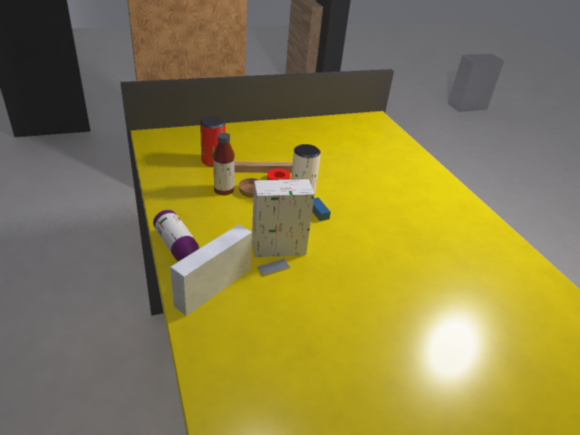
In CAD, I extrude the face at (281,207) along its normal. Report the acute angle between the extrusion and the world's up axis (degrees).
90°
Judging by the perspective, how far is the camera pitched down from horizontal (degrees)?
37°
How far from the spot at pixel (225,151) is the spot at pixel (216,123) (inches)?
5.7 in
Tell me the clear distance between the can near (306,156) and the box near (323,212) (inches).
1.3 in
